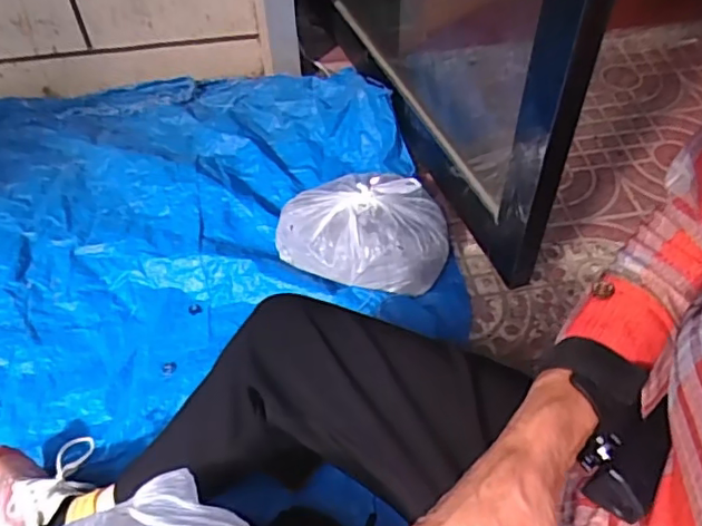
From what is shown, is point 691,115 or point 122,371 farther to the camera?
point 691,115

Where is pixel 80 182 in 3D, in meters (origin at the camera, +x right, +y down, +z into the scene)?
(-0.511, -0.153, 1.209)

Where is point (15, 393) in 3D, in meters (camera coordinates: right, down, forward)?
(-0.488, 0.190, 0.930)

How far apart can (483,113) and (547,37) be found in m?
0.68

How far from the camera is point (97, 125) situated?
1.31 meters

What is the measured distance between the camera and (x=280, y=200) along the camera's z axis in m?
1.19

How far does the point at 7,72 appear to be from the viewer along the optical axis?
1303 mm

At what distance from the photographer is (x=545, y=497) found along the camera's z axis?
0.30 meters

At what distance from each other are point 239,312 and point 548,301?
0.50 metres

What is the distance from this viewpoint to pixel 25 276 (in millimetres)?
1062

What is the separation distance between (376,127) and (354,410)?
0.79 m

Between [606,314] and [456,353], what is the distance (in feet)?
0.76

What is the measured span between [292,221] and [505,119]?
1.917 feet

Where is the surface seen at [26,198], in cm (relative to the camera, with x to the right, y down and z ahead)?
(-60.1, -11.8, 118.3)

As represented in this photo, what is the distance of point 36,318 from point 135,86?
0.59 metres

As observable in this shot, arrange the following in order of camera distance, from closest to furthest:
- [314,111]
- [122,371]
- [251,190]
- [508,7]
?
[122,371]
[251,190]
[314,111]
[508,7]

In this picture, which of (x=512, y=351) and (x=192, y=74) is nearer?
(x=512, y=351)

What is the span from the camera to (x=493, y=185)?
112.2cm

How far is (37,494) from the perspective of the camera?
0.73 metres

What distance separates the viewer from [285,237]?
1.06 meters

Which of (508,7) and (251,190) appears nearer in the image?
(251,190)

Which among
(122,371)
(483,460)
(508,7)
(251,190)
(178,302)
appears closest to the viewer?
(483,460)

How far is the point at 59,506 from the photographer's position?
28.17 inches
